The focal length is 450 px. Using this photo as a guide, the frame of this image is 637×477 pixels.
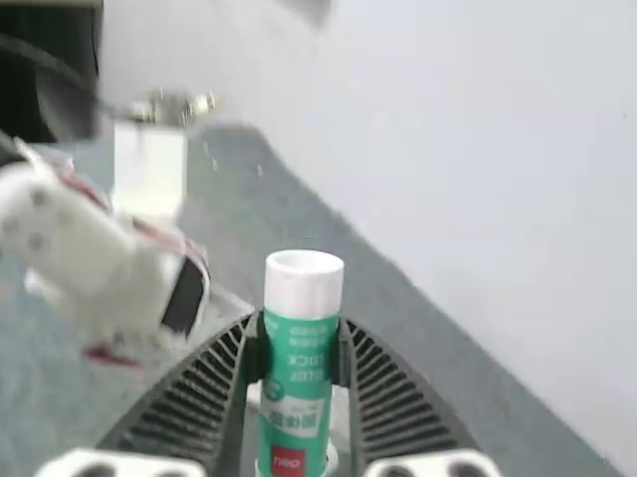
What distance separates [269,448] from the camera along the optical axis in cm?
12.8

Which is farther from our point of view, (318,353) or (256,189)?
(256,189)

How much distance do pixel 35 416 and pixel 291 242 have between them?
1.001ft

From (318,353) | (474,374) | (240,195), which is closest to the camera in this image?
(318,353)

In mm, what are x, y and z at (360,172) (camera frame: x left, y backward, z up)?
(-41, -561, 83)

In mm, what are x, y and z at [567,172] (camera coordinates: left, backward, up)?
(-209, -393, 58)

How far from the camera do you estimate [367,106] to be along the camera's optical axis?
0.524m

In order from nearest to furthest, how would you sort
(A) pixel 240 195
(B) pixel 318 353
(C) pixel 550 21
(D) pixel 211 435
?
(D) pixel 211 435
(B) pixel 318 353
(C) pixel 550 21
(A) pixel 240 195

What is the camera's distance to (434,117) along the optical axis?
46.8 centimetres

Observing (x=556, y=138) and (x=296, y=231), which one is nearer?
(x=556, y=138)

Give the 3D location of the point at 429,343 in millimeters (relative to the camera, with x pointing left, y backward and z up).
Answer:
(-112, -496, -116)

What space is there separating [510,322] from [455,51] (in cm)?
28.2

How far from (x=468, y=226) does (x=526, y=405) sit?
7.69 inches

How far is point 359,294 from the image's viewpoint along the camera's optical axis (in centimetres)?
52.3

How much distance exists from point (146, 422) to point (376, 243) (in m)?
0.506

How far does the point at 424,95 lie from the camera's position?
1.536 feet

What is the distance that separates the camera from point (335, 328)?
0.404 feet

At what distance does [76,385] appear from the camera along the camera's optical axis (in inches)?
15.32

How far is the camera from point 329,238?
22.77 inches

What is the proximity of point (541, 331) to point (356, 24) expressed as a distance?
1.256ft

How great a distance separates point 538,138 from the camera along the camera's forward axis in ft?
1.320

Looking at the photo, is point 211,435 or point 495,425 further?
point 495,425

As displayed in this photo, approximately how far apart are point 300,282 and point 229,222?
456mm
